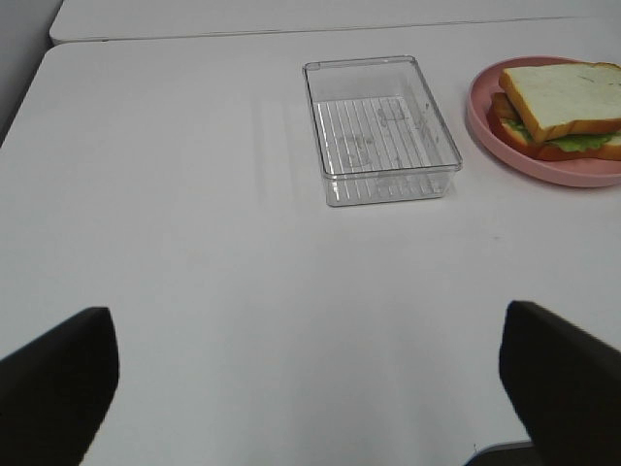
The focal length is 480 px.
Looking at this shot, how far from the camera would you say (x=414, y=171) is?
1.468 ft

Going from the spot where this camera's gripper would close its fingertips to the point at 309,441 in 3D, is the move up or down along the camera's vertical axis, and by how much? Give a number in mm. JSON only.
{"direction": "down", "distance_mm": 127}

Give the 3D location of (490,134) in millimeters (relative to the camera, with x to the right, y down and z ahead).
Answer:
(195, -83, 516)

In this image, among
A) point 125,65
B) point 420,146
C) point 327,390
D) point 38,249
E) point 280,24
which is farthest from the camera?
point 280,24

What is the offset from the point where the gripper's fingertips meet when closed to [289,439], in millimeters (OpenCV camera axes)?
(-13, 126, 214)

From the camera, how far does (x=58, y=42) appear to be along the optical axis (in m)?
0.68

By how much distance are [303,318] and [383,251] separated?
10.1 cm

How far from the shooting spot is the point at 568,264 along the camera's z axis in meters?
0.43

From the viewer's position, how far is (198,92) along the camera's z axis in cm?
60.2

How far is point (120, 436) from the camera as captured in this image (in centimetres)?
33.6

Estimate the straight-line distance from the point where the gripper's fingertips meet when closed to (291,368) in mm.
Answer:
263

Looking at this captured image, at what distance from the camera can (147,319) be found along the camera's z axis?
0.40 meters

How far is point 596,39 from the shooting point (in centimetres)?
68.8

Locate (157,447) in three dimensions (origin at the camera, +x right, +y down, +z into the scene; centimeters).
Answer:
(-10.3, 16.1, 33.1)

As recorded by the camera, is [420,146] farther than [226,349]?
Yes

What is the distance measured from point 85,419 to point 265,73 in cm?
57.4

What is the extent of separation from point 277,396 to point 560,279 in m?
0.27

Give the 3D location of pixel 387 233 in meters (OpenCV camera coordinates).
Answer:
(0.076, 0.021, 0.458)

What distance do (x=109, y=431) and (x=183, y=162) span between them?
0.902 feet

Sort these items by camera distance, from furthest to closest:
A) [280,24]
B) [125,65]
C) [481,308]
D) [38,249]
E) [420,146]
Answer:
[280,24], [125,65], [420,146], [38,249], [481,308]

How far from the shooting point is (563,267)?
0.43 m

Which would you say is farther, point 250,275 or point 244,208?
point 244,208

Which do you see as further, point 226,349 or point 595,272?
point 595,272

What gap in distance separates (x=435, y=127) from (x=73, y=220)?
0.37 m

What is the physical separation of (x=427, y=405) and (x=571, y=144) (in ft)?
1.04

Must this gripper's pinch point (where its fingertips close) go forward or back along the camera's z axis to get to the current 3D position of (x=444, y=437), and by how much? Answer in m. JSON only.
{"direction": "forward", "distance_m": 0.216}

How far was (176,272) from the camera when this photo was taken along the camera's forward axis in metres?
0.43
